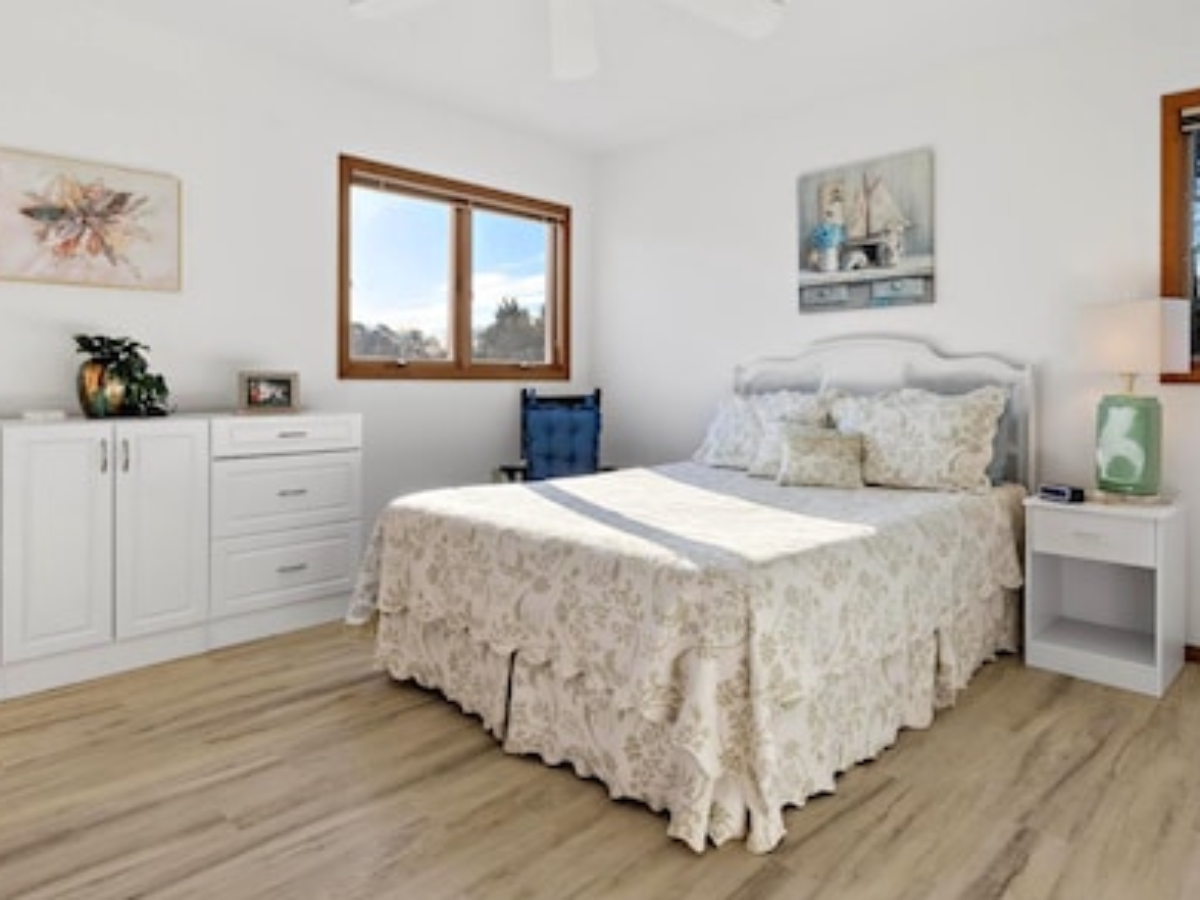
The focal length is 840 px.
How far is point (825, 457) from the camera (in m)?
3.502
